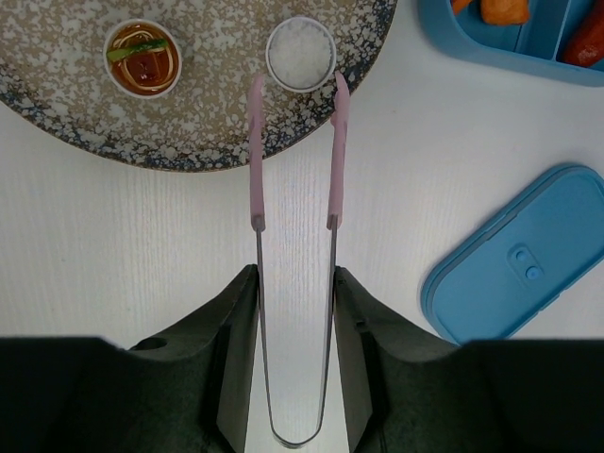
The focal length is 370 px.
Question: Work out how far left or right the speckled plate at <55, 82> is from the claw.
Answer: 14.8cm to the left

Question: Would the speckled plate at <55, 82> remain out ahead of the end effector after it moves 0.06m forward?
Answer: yes

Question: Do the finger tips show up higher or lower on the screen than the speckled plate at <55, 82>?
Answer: lower

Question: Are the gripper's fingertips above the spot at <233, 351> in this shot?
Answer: yes

